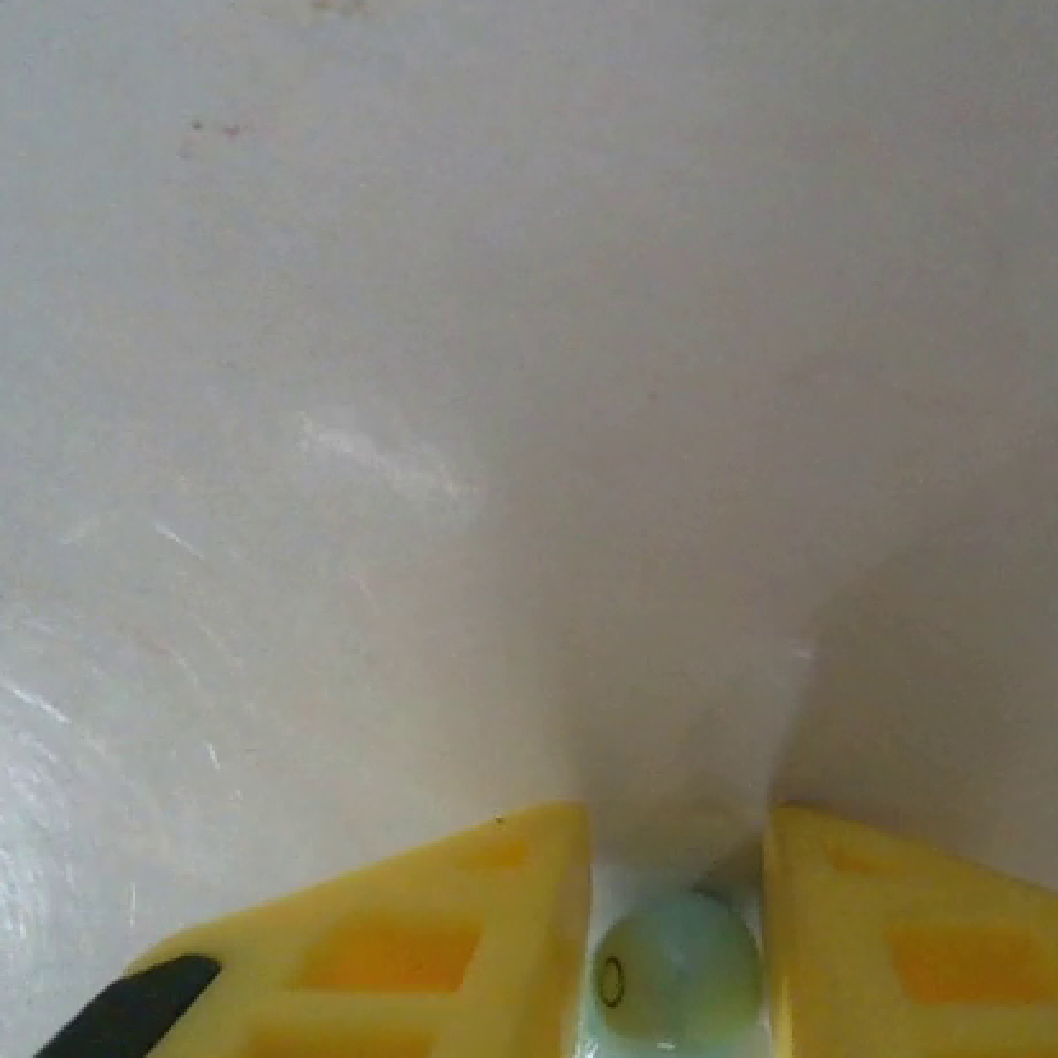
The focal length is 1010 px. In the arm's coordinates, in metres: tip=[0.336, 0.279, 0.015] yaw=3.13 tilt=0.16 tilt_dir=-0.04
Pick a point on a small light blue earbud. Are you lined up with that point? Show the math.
Small light blue earbud: at (673, 995)
Spot straight below the gripper: (676, 852)
Error right in the image: about 0.001 m
Error up in the image: about -0.005 m
Image right, in the arm's axes = (cos(yaw), sin(yaw)) = (cos(3.13), sin(3.13)) = (-1.000, 0.012)
Image up, in the arm's axes = (-sin(yaw), cos(yaw)) = (-0.012, -1.000)
Move = error right * image right + error up * image up = 0.001 * (-1.000, 0.012) + (-0.005) * (-0.012, -1.000) = (-0.001, 0.005) m
Goal = tip + move = (0.336, 0.279) + (-0.001, 0.005) = (0.335, 0.284) m
Distance to move = sqrt((-0.001)^2 + 0.005^2) = 0.005 m
Lined up (within 0.02 m)? 0.005 < 0.02, so yes
